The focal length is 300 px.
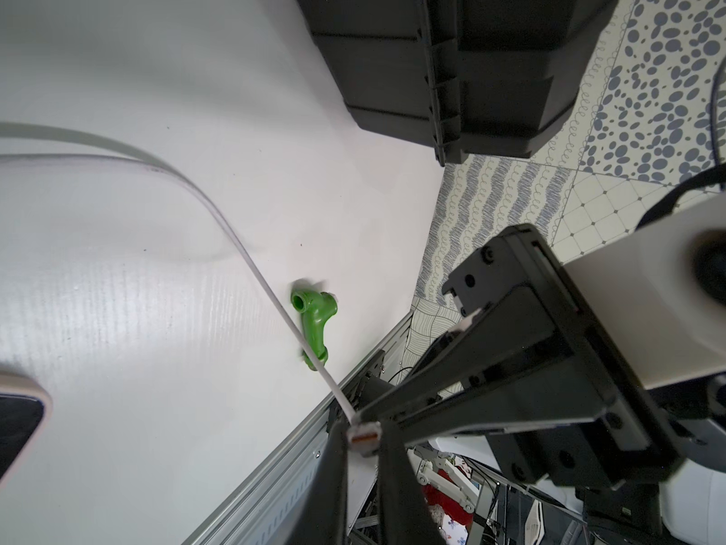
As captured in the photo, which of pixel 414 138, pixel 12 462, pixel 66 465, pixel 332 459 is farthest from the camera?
pixel 414 138

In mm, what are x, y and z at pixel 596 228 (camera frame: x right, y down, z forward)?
(446, -79, 577)

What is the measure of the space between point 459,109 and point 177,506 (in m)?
0.339

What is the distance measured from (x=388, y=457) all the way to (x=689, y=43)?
0.773m

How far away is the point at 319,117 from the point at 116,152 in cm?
14.9

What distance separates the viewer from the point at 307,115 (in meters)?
0.230

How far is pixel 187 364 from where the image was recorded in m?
0.203

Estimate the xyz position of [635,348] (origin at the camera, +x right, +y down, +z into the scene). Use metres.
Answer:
(0.106, 0.027, 0.118)

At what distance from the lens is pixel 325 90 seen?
0.787 feet

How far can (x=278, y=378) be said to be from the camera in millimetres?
305

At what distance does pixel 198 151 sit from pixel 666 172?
72.1cm

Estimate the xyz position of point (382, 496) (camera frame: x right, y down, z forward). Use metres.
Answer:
(0.004, 0.047, 0.070)

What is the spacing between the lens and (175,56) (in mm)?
142

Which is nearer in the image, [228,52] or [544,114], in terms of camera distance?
[228,52]

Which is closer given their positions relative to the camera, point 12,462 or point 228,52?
point 12,462

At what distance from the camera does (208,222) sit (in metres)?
0.185

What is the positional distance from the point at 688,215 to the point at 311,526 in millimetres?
125

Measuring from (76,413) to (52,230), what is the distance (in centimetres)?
8.7

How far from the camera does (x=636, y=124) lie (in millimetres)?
530

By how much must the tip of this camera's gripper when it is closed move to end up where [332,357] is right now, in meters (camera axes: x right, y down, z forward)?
(-0.041, 0.055, 0.306)

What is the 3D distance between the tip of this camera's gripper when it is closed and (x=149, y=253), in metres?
0.141

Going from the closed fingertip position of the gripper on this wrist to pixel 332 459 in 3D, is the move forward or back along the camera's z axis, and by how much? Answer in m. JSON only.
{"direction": "back", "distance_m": 0.019}

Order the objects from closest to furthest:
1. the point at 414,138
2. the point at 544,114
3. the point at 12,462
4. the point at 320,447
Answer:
1. the point at 12,462
2. the point at 544,114
3. the point at 414,138
4. the point at 320,447

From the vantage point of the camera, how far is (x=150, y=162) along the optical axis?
0.147 meters

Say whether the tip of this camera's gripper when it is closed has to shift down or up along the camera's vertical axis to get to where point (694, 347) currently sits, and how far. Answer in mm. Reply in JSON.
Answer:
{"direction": "up", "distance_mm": 26}

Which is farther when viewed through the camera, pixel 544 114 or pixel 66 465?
pixel 544 114

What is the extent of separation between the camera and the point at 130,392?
0.174 metres
